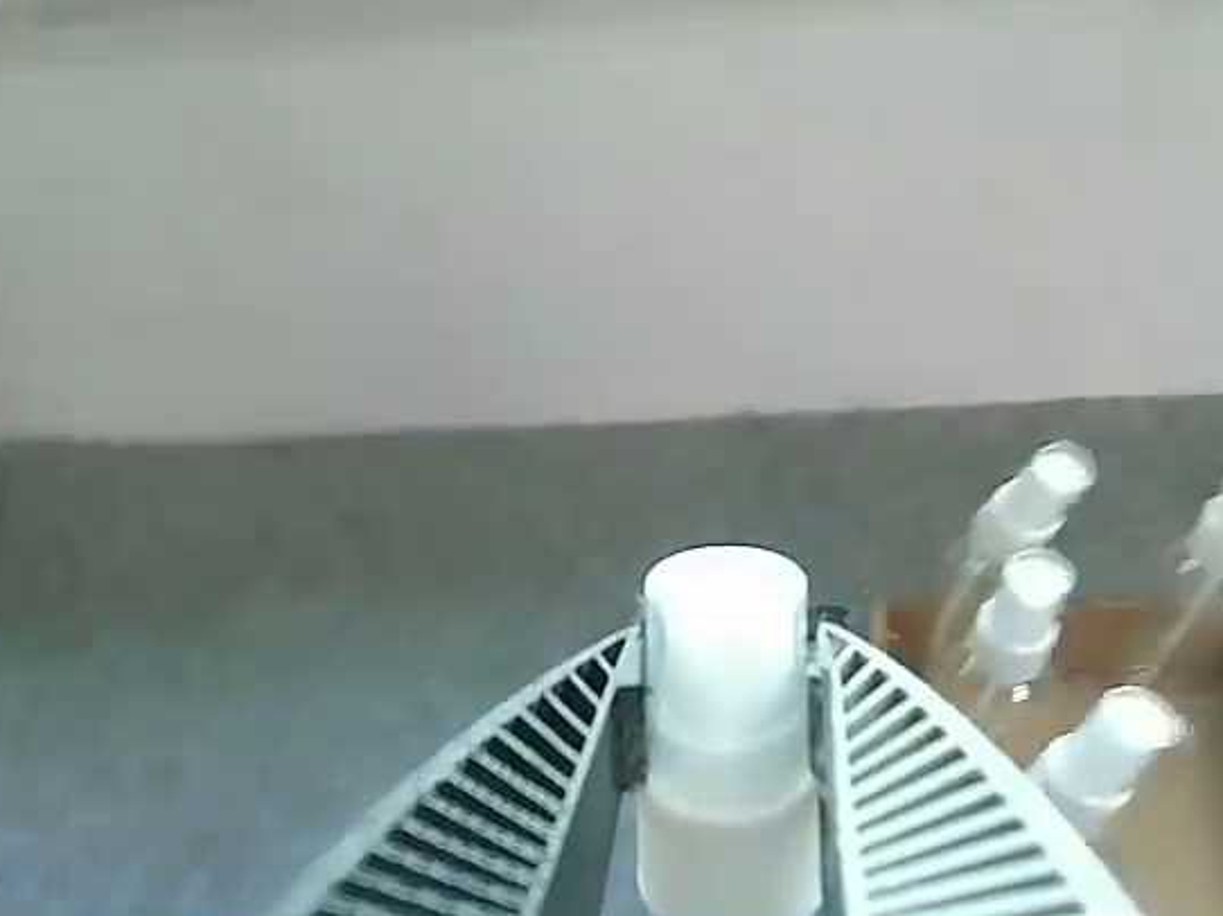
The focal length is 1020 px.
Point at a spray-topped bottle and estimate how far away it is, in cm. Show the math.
Position in the image: (1007, 666)
Opposite edges: (975, 622), (1049, 656)
Apparent size = √((1049 - 975)² + (656 - 622)²) = 81 px
Actual size ≈ 2.2 cm
Depth = focal length · actual size / apparent size = 1020 · 2.2 / 81 = 27.7 cm
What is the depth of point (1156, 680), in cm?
37.5
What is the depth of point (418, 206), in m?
0.478
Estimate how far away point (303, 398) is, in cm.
56.5
